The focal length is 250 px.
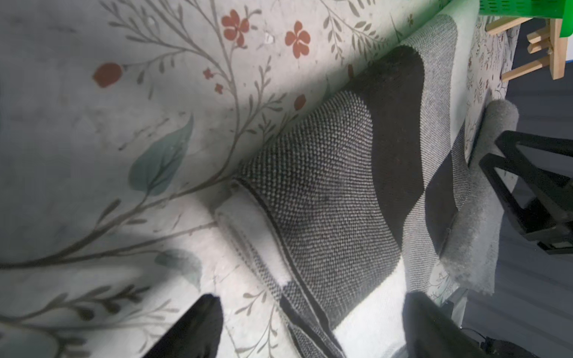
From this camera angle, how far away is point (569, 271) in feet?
1.623

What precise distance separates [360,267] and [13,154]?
0.509ft

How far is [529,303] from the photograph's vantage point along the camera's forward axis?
54.2cm

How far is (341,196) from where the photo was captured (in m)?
0.132

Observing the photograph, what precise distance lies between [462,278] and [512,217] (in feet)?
0.625

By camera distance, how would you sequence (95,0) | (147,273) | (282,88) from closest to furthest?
(95,0)
(147,273)
(282,88)

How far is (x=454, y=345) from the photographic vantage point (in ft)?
0.213

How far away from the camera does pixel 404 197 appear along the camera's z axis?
19.1 centimetres

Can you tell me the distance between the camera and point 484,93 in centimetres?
39.2

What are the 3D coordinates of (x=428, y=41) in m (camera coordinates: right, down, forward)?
(0.108, -0.098, 0.175)

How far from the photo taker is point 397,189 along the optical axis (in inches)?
7.06

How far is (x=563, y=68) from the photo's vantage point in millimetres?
378

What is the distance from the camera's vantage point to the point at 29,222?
8.0 centimetres

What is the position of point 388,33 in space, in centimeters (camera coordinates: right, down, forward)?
(7.6, -10.3, 17.6)

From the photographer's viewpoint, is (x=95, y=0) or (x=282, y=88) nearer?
(x=95, y=0)

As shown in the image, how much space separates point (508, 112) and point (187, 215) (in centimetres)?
50.9

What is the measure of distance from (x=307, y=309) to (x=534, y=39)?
510mm

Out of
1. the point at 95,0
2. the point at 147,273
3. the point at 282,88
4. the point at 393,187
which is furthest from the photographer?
the point at 393,187

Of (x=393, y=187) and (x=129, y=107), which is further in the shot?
(x=393, y=187)

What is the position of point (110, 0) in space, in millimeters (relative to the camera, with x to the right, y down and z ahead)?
(-53, -51, 79)

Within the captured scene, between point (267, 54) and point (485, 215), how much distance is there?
0.416 metres
